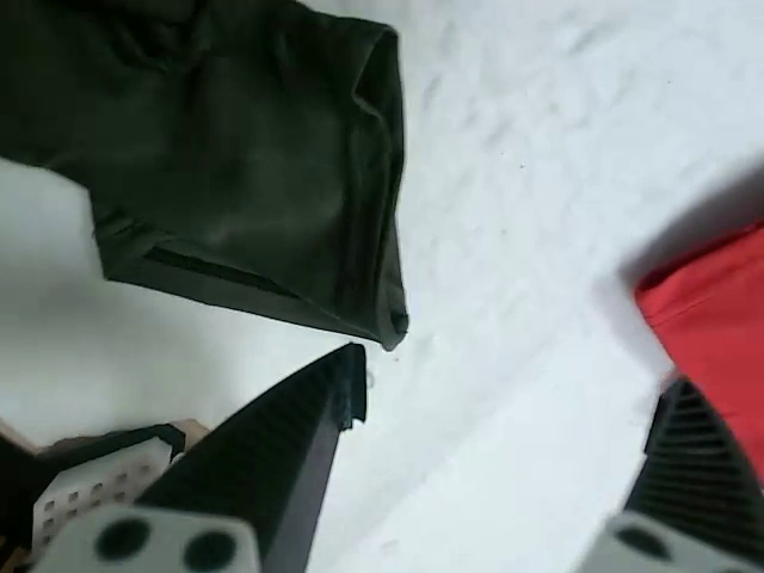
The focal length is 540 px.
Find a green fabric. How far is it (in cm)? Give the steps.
Pixel: (229, 130)
Edges: (63, 174), (400, 174)
Apparent size = 400 - 63 = 337 px
Actual size ≈ 13.1 cm
Depth = focal length * actual size / apparent size = 540 * 13.1 / 337 = 21.0 cm
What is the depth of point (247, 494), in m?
0.09
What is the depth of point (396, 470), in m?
0.26
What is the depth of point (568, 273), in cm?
24.6
